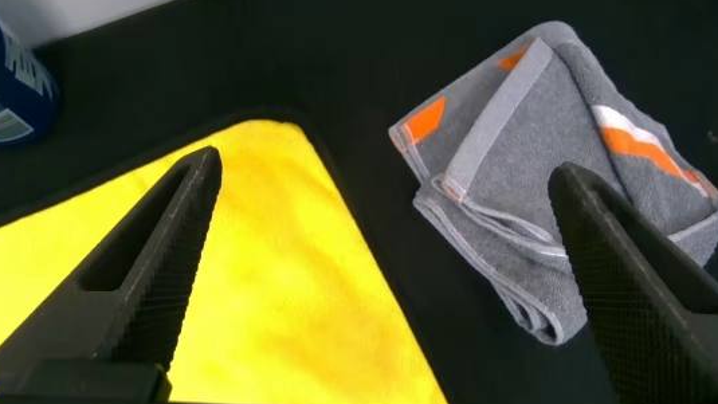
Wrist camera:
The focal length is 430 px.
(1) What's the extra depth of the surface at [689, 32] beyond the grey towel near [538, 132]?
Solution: 8.2 centimeters
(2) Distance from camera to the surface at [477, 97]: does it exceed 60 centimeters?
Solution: no
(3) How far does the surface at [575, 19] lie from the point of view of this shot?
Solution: 40.4 centimeters
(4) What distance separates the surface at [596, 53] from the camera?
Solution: 39.8 centimeters
